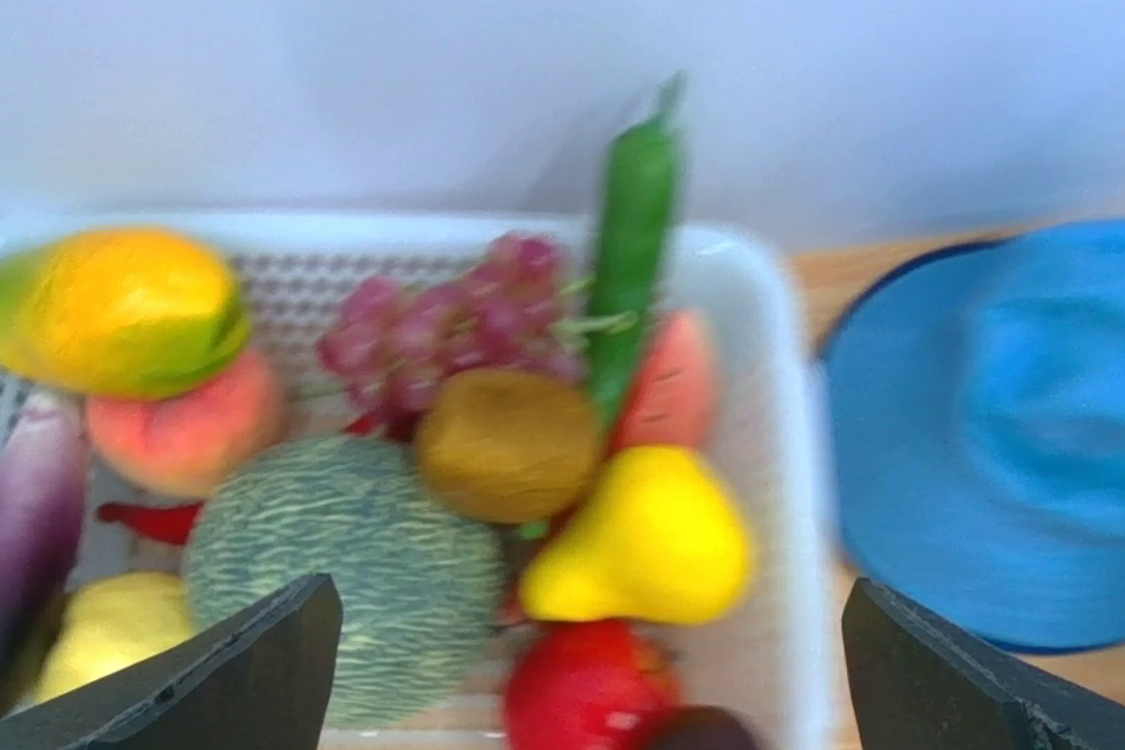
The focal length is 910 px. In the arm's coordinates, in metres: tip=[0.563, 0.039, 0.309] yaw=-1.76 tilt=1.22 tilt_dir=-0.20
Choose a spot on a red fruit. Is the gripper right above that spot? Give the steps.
Red fruit: at (583, 706)
Going straight down, the gripper lands at: (583, 726)
Gap right in the picture ~ -0.001 m
Gap up in the picture ~ 0.008 m
Picture right, in the arm's axes = (cos(yaw), sin(yaw)) = (cos(-1.76), sin(-1.76)) = (-0.188, -0.982)
Picture up, in the arm's axes = (-sin(yaw), cos(yaw)) = (0.982, -0.188)
Move = gap right * picture right + gap up * picture up = -0.001 * (-0.188, -0.982) + 0.008 * (0.982, -0.188) = (0.008, -0.001) m
Goal = tip + move = (0.563, 0.039) + (0.008, -0.001) = (0.571, 0.038) m
Distance to move = sqrt(0.008**2 + (-0.001)**2) = 0.008 m
Lined up (within 0.02 m)? 0.008 < 0.02, so yes
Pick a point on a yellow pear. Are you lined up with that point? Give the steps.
Yellow pear: at (646, 538)
Going straight down, the gripper lands at: (583, 726)
Gap right in the picture ~ 0.021 m
Gap up in the picture ~ 0.060 m
Picture right, in the arm's axes = (cos(yaw), sin(yaw)) = (cos(-1.76), sin(-1.76)) = (-0.188, -0.982)
Picture up, in the arm's axes = (-sin(yaw), cos(yaw)) = (0.982, -0.188)
Move = gap right * picture right + gap up * picture up = 0.021 * (-0.188, -0.982) + 0.060 * (0.982, -0.188) = (0.055, -0.032) m
Goal = tip + move = (0.563, 0.039) + (0.055, -0.032) = (0.618, 0.007) m
Distance to move = sqrt(0.055**2 + (-0.032)**2) = 0.064 m
Lined up (within 0.02 m)? 0.064 >= 0.02, so no
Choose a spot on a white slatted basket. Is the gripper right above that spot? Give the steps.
White slatted basket: at (802, 506)
Going straight down, the gripper lands at: (583, 726)
Gap right in the picture ~ 0.082 m
Gap up in the picture ~ 0.081 m
Picture right, in the arm's axes = (cos(yaw), sin(yaw)) = (cos(-1.76), sin(-1.76)) = (-0.188, -0.982)
Picture up, in the arm's axes = (-sin(yaw), cos(yaw)) = (0.982, -0.188)
Move = gap right * picture right + gap up * picture up = 0.082 * (-0.188, -0.982) + 0.081 * (0.982, -0.188) = (0.064, -0.096) m
Goal = tip + move = (0.563, 0.039) + (0.064, -0.096) = (0.627, -0.057) m
Distance to move = sqrt(0.064**2 + (-0.096)**2) = 0.115 m
Lined up (within 0.02 m)? 0.115 >= 0.02, so no
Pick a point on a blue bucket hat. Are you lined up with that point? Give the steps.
Blue bucket hat: at (1086, 422)
Going straight down, the gripper lands at: (583, 726)
Gap right in the picture ~ 0.196 m
Gap up in the picture ~ 0.116 m
Picture right, in the arm's axes = (cos(yaw), sin(yaw)) = (cos(-1.76), sin(-1.76)) = (-0.188, -0.982)
Picture up, in the arm's axes = (-sin(yaw), cos(yaw)) = (0.982, -0.188)
Move = gap right * picture right + gap up * picture up = 0.196 * (-0.188, -0.982) + 0.116 * (0.982, -0.188) = (0.077, -0.214) m
Goal = tip + move = (0.563, 0.039) + (0.077, -0.214) = (0.640, -0.175) m
Distance to move = sqrt(0.077**2 + (-0.214)**2) = 0.227 m
Lined up (within 0.02 m)? 0.227 >= 0.02, so no
